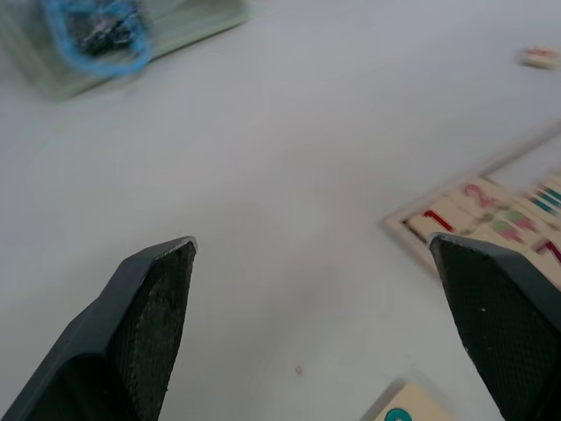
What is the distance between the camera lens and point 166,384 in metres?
0.08

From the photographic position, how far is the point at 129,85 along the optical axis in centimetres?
35.3

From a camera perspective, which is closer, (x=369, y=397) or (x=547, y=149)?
(x=369, y=397)

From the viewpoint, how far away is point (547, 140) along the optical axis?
262 millimetres

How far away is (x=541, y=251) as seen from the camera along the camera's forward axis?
196 millimetres

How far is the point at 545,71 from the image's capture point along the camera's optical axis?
325 millimetres

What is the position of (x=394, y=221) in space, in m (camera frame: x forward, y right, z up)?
(0.221, 0.073, -0.007)

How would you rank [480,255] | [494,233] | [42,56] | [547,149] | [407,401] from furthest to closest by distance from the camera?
[42,56], [547,149], [494,233], [407,401], [480,255]

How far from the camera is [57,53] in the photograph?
329mm

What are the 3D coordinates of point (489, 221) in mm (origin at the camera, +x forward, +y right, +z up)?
(212, 129, -7)

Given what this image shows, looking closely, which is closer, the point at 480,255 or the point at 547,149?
the point at 480,255

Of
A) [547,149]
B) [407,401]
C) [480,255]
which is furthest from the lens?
[547,149]

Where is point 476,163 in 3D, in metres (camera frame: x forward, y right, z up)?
(0.251, 0.143, 0.034)

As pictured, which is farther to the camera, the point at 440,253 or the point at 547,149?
the point at 547,149

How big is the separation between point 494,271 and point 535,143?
0.25 metres

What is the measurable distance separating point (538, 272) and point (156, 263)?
0.259ft

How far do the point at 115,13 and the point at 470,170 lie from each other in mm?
388

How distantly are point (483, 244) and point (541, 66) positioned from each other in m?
0.35

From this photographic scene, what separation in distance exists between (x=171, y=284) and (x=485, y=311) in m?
0.07

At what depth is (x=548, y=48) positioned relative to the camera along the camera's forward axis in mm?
352

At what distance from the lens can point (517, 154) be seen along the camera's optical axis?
254 mm

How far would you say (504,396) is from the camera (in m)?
0.07
